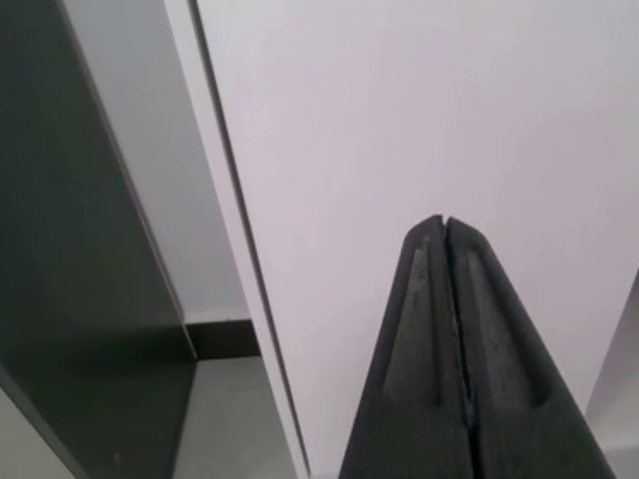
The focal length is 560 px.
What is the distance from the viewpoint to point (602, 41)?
0.642ft

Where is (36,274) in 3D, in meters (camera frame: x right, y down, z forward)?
(-0.162, 0.021, 0.349)

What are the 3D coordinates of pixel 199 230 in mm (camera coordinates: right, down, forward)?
(-105, -8, 522)

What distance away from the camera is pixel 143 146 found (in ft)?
1.542

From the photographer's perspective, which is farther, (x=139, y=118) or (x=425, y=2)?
(x=139, y=118)

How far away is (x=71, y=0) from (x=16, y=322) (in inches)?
8.55

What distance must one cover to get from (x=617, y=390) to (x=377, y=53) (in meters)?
0.355

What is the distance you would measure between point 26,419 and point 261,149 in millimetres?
230

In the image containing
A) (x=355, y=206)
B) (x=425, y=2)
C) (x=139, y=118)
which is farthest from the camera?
(x=139, y=118)

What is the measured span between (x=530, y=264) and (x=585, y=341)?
0.076m

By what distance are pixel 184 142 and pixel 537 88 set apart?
32.1 cm

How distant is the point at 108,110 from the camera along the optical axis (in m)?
0.452

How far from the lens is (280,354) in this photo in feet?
1.006

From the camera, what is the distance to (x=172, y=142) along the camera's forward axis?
1.531ft

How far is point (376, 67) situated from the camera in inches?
8.04

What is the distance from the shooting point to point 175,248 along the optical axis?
0.536m

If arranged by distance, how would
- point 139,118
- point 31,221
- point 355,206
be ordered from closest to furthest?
1. point 355,206
2. point 31,221
3. point 139,118

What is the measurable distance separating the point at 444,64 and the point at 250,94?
0.235ft

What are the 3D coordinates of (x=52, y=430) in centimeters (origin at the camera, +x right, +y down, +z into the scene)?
(-15.6, 11.3, 35.0)

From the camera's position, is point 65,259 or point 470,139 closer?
point 470,139

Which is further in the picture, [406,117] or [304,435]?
[304,435]

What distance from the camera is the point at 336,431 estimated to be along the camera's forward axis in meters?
0.353

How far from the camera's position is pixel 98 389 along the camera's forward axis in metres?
0.409
